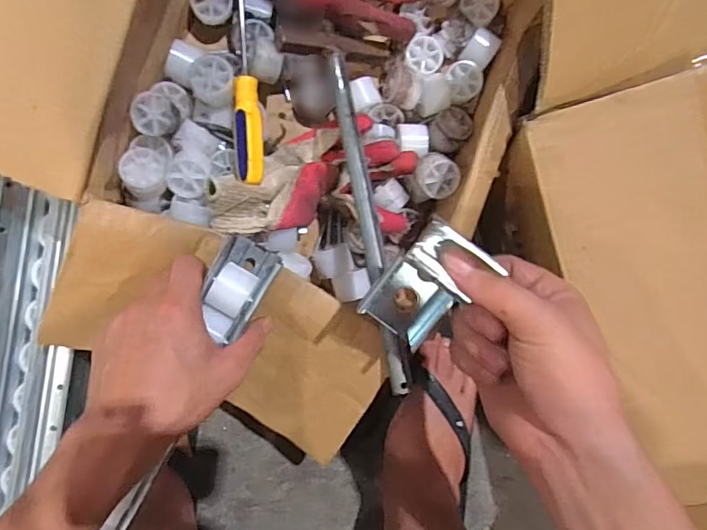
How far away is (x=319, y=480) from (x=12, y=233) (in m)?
0.357

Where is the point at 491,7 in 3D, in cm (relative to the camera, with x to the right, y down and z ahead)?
(13.0, -24.1, 47.3)

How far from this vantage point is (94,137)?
33.6 cm

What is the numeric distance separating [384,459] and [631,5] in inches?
16.34

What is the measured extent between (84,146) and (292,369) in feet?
0.730

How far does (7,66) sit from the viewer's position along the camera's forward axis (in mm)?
337

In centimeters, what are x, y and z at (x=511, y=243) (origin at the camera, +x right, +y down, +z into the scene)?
(14.0, -1.9, 44.6)

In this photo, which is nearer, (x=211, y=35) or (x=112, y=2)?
(x=112, y=2)

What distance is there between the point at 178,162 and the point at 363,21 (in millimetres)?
196

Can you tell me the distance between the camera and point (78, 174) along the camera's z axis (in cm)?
33.5

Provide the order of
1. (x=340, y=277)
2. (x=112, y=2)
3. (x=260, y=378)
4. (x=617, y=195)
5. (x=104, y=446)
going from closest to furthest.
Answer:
(x=104, y=446)
(x=112, y=2)
(x=617, y=195)
(x=260, y=378)
(x=340, y=277)

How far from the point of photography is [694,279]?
0.369 meters

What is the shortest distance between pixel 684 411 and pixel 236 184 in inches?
15.20

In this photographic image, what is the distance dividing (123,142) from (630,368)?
0.435 m

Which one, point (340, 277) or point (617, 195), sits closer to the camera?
point (617, 195)

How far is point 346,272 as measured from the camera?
468 mm

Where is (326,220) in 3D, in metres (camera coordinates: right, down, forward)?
(-0.025, -0.043, 0.486)

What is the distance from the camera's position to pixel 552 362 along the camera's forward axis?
0.248m

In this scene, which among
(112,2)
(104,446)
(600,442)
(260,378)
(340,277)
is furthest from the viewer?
(340,277)

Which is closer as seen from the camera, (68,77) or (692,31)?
(68,77)

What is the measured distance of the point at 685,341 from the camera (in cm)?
37.6

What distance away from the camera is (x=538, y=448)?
0.258 m

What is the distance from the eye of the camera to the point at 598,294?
0.378 metres
